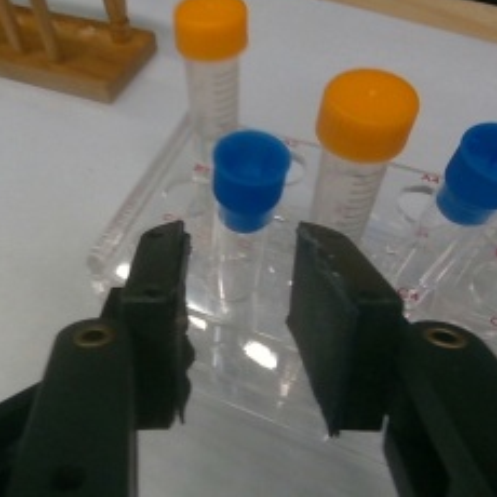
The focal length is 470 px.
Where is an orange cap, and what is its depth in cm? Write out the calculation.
Location: (368, 113)
Opposite edges: (322, 97), (409, 132)
Size in the image = √((409 − 322)² + (132 − 97)²) = 94 px
Actual size ≈ 2.0 cm
Depth = focal length × actual size ÷ size in the image = 470 × 2.0 ÷ 94 = 10.0 cm
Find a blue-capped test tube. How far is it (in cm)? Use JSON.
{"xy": [249, 152], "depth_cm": 10.1}
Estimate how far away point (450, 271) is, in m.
0.132
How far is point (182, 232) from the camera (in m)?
0.098
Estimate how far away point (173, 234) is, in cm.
9.6
